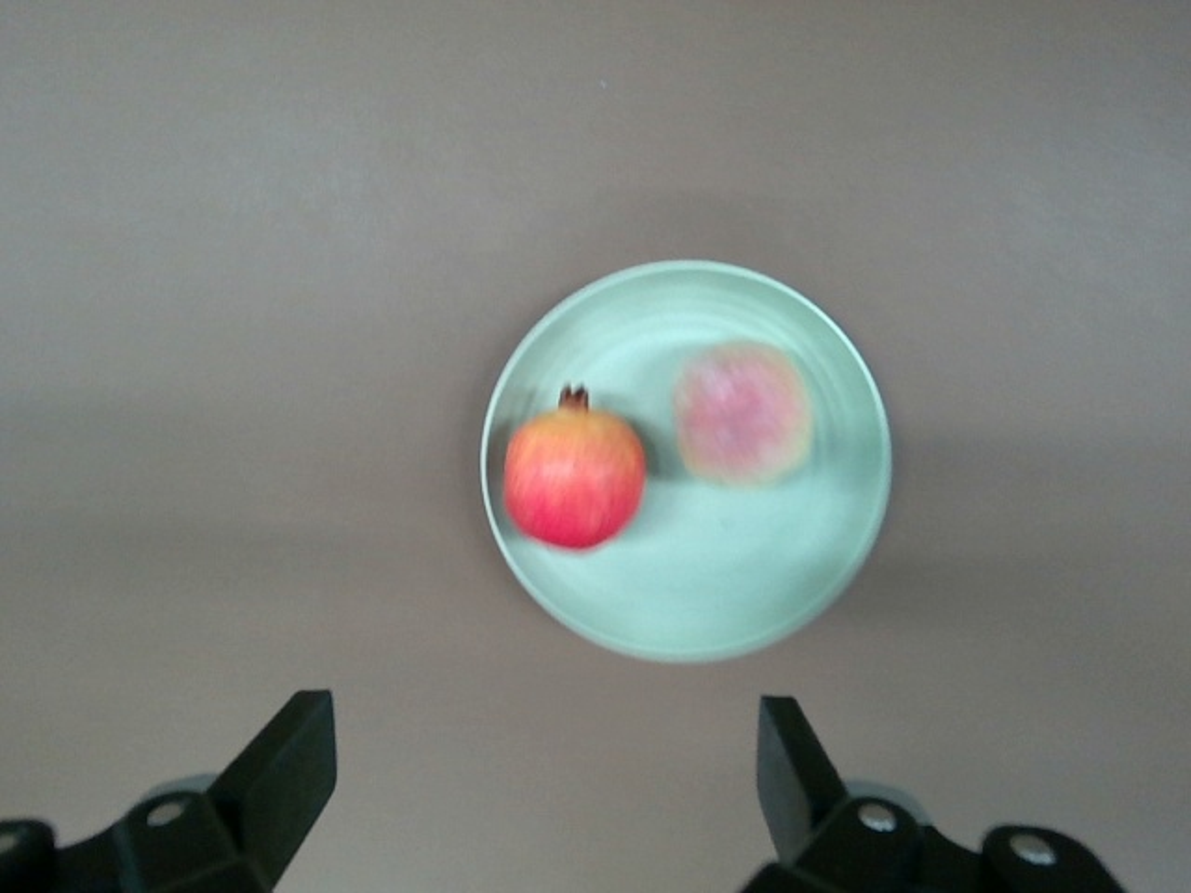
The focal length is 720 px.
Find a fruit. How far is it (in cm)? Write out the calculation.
Position in the image: (577, 456)
Edges: (520, 529), (625, 424)
Size in pixels = sqrt((625 - 520)**2 + (529 - 424)**2) = 148 px
True size ~ 7.4 cm
Depth = focal length * true size / size in pixels = 720 * 7.4 / 148 = 36.0 cm
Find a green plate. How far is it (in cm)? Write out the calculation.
Position in the image: (717, 572)
Edges: (541, 605), (828, 318)
Size in pixels = sqrt((828 - 541)**2 + (605 - 318)**2) = 406 px
True size ~ 22.9 cm
Depth = focal length * true size / size in pixels = 720 * 22.9 / 406 = 40.6 cm
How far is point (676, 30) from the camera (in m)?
0.382
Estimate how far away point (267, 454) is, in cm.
43.8
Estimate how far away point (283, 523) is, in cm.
44.6
